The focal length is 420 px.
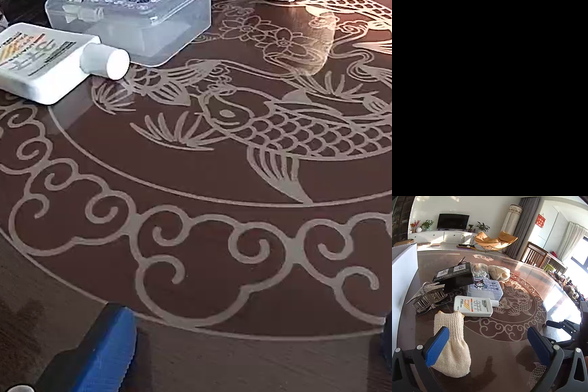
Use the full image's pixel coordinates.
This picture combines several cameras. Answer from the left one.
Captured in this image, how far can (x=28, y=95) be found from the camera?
0.676 ft

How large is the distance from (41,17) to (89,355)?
26.1 cm

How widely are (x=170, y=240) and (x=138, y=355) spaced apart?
0.043m

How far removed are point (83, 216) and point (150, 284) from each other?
0.138 ft

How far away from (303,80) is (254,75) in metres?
0.025

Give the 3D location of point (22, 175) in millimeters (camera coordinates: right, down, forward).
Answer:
(-80, -9, 178)

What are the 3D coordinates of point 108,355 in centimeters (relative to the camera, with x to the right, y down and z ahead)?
(-2.3, 4.0, 9.8)

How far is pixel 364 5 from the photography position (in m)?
0.251

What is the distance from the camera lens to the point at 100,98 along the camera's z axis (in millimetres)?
206

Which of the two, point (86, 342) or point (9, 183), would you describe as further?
point (9, 183)

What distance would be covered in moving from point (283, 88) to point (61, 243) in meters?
0.125

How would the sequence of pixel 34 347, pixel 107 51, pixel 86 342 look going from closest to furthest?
pixel 86 342 < pixel 34 347 < pixel 107 51

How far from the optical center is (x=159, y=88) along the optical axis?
0.672ft

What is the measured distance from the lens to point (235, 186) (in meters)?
0.160

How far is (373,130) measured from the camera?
6.72 inches

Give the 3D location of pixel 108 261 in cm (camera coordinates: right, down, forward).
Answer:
(-3.1, 2.3, 14.5)

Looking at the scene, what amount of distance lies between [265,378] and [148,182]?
0.290ft

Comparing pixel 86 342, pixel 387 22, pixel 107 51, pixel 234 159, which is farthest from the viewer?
pixel 387 22

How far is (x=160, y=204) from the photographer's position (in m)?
0.159

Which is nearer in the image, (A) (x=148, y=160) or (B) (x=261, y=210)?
(B) (x=261, y=210)

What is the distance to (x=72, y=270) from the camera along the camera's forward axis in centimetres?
14.5

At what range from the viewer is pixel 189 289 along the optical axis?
0.442 ft

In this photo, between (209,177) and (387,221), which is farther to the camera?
(209,177)
